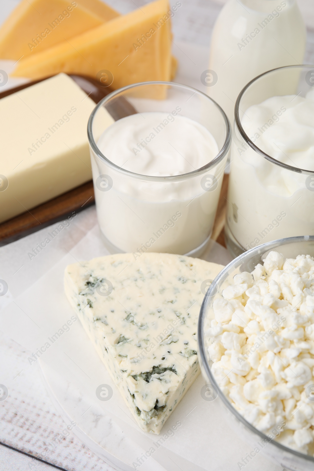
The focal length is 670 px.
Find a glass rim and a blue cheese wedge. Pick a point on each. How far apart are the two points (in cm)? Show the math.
Glass rim: pixel (159, 178), depth ≈ 34.4 cm
Blue cheese wedge: pixel (143, 325), depth ≈ 35.0 cm
Difference across the image ≈ 7.7 cm
Depth difference = 35.0 - 34.4 = 0.6 cm
Distance = √(difference across the image² + depth difference²) = √(7.7² + 0.6²) = 7.7 cm
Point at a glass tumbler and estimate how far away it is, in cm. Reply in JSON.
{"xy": [158, 196], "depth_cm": 35.7}
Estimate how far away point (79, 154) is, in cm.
42.4
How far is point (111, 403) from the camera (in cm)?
34.7
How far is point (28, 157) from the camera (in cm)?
41.2
